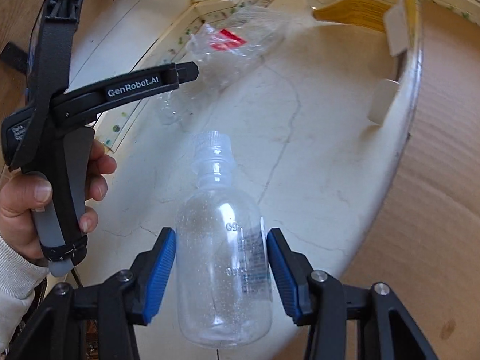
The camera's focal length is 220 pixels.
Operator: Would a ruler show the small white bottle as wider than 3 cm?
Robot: Yes
